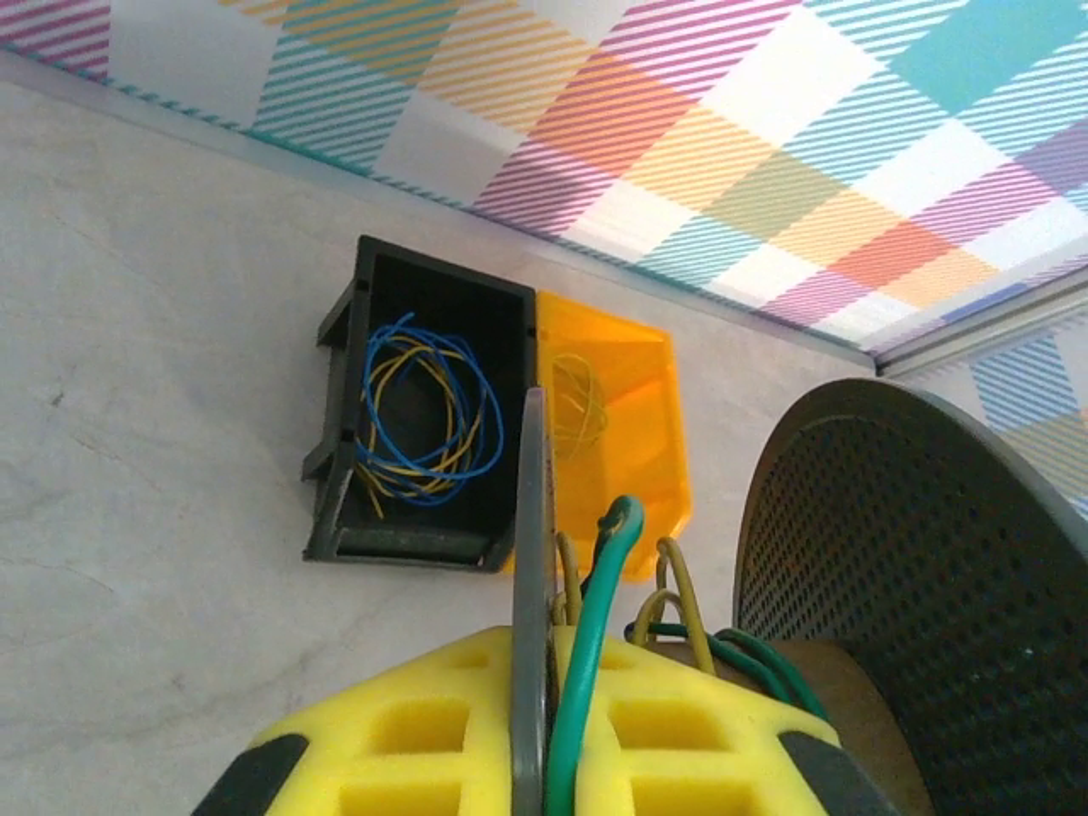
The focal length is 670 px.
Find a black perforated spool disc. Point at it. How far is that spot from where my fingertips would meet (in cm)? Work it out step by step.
Where the fingertips would meet: pixel (540, 662), depth ≈ 9.3 cm
Black perforated spool disc: pixel (905, 539), depth ≈ 10.6 cm
Ahead = object depth - fingertip depth = 10.6 - 9.3 = 1.3 cm
Right of the fingertips ≈ 5.8 cm
Down from the fingertips ≈ -1.4 cm
Total distance = √(ahead² + right² + down²) = √(1.3² + 5.8² + (-1.4)²) = 6.1 cm
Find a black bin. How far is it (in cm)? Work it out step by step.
Position in the image: (466, 534)
Opposite edges: (403, 561), (437, 260)
Span in pixels = √((437 - 403)² + (561 - 260)²) = 303 px
Physical span ≈ 18.0 cm
Depth = focal length × physical span / span in pixels = 670 × 18.0 / 303 = 39.8 cm
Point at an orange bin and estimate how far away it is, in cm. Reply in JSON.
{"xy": [606, 369], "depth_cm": 52.3}
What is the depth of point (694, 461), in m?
0.590
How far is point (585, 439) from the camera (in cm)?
51.6
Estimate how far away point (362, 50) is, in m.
0.419
